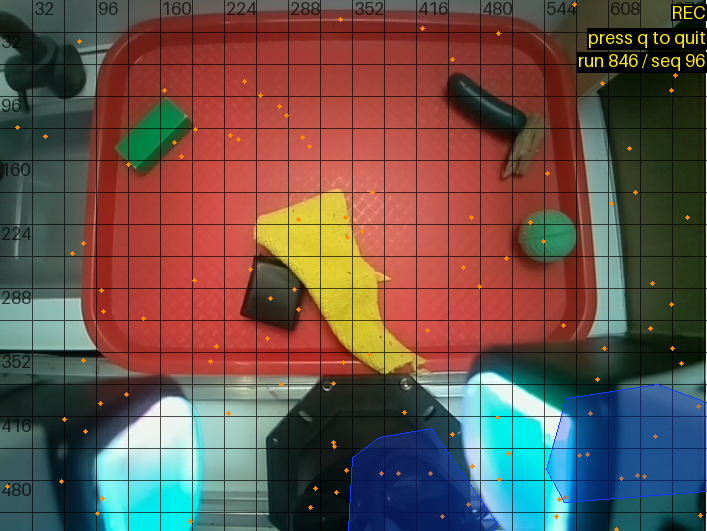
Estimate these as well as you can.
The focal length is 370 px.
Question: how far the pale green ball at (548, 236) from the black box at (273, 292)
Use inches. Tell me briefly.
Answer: Just about 8.7 inches.

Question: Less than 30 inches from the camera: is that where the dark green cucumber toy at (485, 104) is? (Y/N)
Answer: Y

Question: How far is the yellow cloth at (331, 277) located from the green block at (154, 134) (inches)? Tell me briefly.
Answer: Somewhere around 7.5 inches.

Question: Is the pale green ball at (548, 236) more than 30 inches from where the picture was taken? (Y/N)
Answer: N

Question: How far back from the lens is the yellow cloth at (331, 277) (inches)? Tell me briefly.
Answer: Approximately 11.1 inches.

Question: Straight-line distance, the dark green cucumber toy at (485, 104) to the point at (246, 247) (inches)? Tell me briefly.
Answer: 9.3 inches

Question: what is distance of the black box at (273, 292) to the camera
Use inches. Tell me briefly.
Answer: Approximately 10.8 inches.

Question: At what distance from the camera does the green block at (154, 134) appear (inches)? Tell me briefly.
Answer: The depth is 11.6 inches.

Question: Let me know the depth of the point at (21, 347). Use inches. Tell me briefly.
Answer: Depth: 11.6 inches.

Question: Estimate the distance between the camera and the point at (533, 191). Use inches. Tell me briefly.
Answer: Close to 12.2 inches.

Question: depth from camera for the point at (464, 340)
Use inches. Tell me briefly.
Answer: It's about 11.7 inches away.

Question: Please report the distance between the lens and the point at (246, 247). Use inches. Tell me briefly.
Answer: Depth: 11.9 inches.

